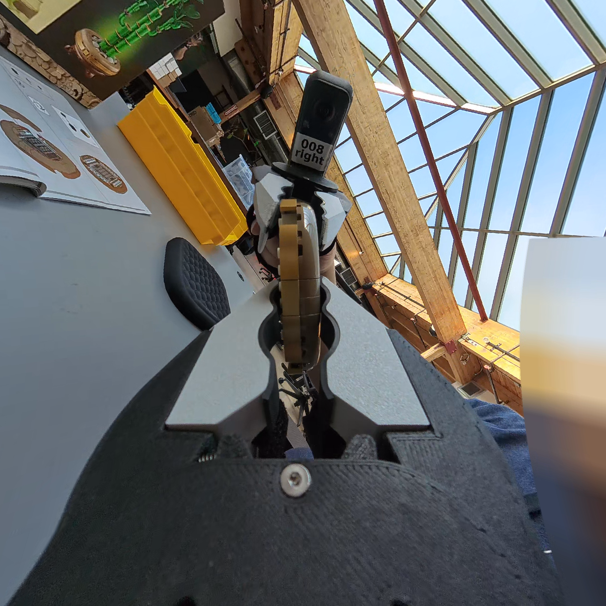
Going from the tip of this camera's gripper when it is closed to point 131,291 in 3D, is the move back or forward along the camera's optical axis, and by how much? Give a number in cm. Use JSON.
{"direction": "forward", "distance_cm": 9.4}

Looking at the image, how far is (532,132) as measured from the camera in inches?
176.28

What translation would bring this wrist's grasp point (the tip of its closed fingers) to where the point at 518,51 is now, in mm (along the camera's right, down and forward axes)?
(3337, -3879, 3785)

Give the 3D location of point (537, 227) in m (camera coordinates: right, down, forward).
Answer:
(4.320, -1.384, 4.674)

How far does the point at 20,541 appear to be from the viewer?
98mm

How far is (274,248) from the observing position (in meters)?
0.270

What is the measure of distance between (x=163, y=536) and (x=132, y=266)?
289 mm

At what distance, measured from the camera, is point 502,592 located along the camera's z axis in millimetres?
38

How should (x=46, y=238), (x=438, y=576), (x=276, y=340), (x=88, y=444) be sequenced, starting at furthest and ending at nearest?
(x=46, y=238), (x=88, y=444), (x=276, y=340), (x=438, y=576)

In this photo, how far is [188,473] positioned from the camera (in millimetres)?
51

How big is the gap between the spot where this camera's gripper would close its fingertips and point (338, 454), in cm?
22.0

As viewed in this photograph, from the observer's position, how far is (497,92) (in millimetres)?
4672

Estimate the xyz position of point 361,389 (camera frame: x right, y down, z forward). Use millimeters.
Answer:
(17, 25, 72)

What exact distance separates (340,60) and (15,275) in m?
5.075

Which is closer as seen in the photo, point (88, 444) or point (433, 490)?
point (433, 490)

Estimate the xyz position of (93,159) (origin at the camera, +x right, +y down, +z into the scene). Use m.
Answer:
(-0.267, -0.183, 0.324)

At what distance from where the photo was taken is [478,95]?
4944 millimetres

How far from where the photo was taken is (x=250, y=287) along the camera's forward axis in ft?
2.607

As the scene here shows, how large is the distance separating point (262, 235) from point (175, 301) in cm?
18.7

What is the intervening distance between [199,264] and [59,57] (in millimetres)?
295

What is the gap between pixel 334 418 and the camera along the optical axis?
0.236ft

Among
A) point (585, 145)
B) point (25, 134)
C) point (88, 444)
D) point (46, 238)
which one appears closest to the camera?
point (88, 444)

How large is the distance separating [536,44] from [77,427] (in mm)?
6436

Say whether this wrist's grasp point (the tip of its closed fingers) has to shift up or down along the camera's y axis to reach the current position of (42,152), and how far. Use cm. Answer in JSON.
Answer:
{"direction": "up", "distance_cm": 12.5}

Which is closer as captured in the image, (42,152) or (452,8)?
(42,152)

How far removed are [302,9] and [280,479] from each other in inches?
208.27

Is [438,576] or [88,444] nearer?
[438,576]
